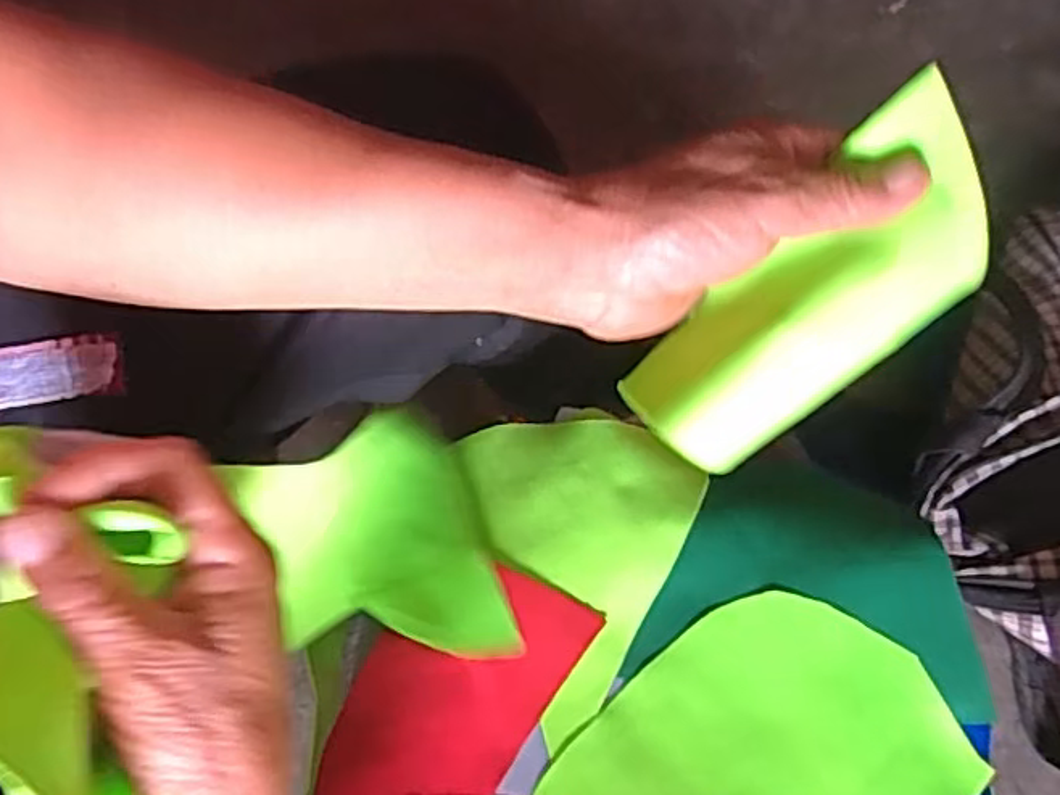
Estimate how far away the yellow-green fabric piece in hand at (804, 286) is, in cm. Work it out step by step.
Opposite edges: (669, 449), (972, 147)
Actual size ≈ 14.7 cm
Apparent size = √((972 − 669)² + (449 − 147)²) = 428 px
Focal length ≈ 900 px
Distance = focal length × actual size / apparent size = 900 × 14.7 / 428 = 30.9 cm
